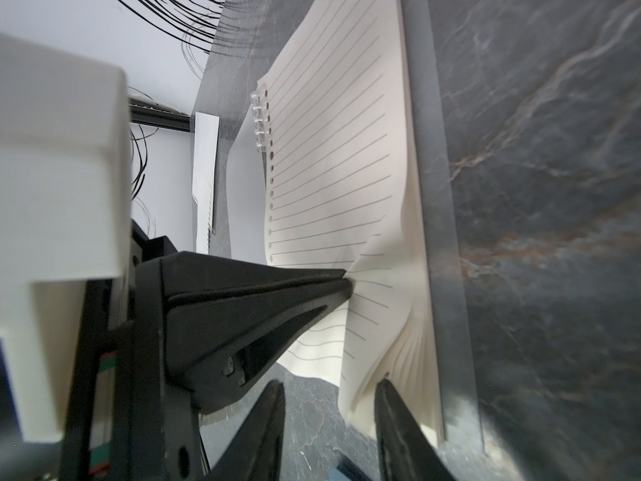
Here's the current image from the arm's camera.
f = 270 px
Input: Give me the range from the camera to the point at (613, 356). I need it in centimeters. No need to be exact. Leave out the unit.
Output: 6
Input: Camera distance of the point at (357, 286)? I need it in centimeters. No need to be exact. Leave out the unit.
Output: 13
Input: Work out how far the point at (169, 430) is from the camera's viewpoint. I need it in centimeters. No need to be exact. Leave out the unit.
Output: 8
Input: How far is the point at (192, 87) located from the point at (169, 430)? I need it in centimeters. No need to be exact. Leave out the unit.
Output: 70
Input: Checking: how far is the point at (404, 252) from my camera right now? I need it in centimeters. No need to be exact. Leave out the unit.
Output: 11
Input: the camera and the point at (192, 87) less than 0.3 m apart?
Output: no
